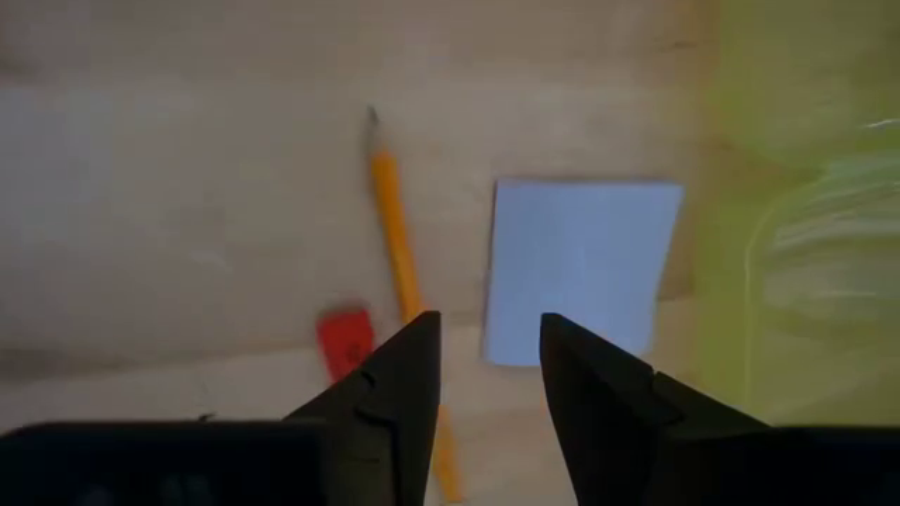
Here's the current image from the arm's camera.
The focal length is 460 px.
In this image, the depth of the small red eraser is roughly 17 cm.
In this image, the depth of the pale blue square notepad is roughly 19 cm.
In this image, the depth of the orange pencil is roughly 16 cm.
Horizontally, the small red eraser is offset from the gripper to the left.
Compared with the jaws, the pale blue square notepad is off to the right.
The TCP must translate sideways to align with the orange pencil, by 3 cm to the left.
